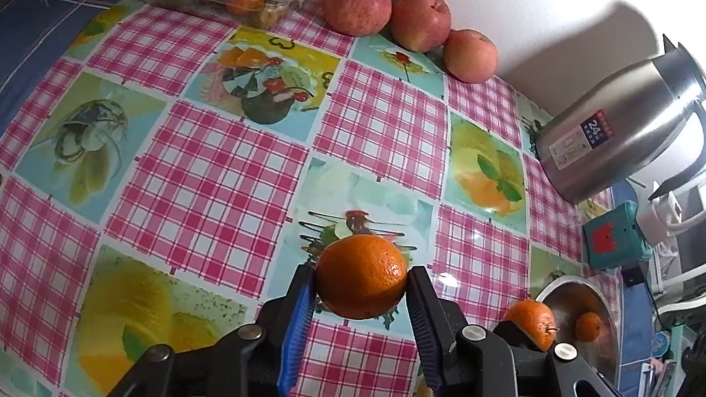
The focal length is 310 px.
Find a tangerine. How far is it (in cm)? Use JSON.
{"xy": [361, 274], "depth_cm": 10.8}
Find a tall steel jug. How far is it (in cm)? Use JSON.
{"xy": [619, 128], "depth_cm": 26.7}
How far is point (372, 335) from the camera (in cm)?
21.0
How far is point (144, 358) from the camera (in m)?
0.060
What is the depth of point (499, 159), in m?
0.336
